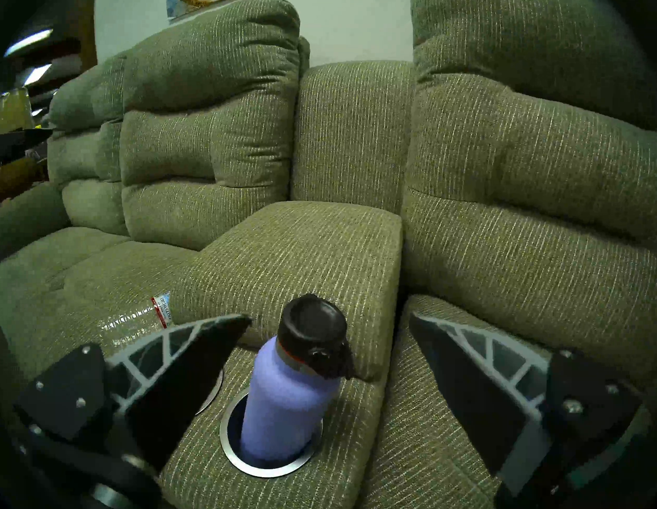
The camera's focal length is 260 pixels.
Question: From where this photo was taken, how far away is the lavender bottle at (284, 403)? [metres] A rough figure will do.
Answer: about 0.18 meters

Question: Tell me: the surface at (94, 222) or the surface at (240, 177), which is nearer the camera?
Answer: the surface at (240, 177)

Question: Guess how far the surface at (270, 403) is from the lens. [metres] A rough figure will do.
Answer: about 0.18 meters

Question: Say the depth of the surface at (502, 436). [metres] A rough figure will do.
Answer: about 0.06 meters

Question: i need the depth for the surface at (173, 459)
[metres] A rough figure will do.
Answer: about 0.21 meters

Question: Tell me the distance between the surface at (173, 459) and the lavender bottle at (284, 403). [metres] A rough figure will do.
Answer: about 0.16 meters

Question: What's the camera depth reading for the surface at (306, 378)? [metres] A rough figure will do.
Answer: about 0.18 meters

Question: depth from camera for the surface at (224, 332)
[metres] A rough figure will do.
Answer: about 0.09 meters

